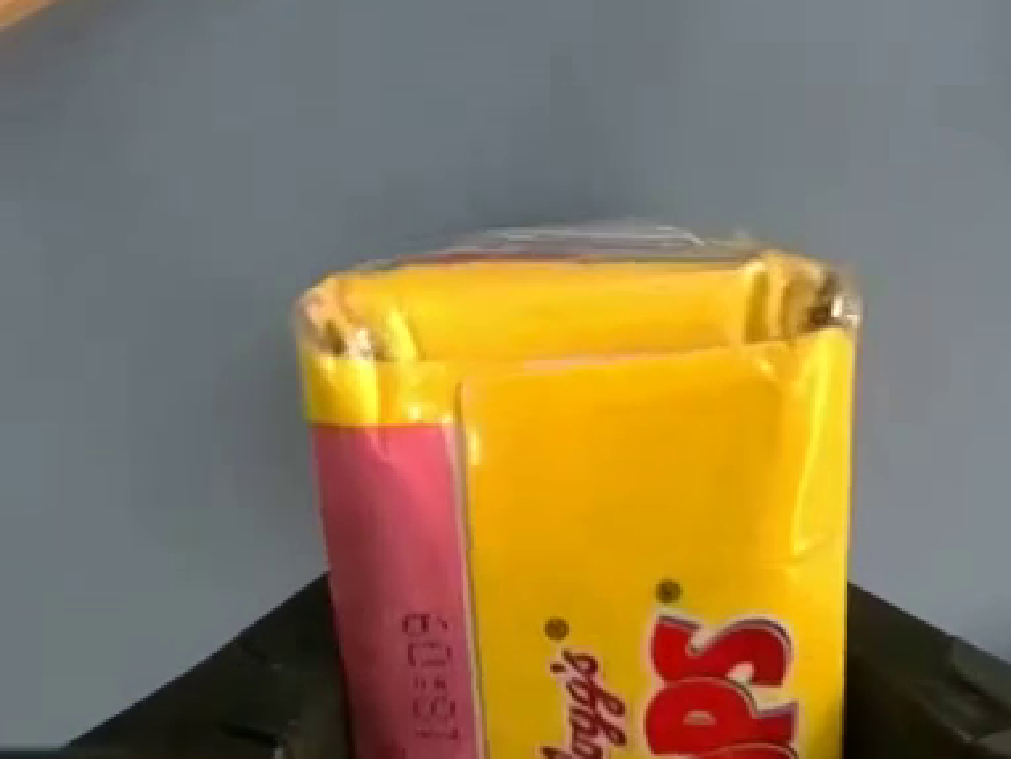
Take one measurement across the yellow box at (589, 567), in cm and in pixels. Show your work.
Actual size ≈ 4.0 cm
Opposite edges: (329, 567), (845, 567)
Apparent size = 845 - 329 = 516 px
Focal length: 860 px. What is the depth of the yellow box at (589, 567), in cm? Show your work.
Depth = focal length · actual size / apparent size = 860 · 4.0 / 516 = 6.7 cm
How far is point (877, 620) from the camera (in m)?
0.078
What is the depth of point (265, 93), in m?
0.178
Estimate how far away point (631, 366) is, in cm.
6.1
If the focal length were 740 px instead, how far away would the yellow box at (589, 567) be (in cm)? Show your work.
Depth = focal length · actual size / apparent size = 740 · 4.0 / 516 = 5.7 cm
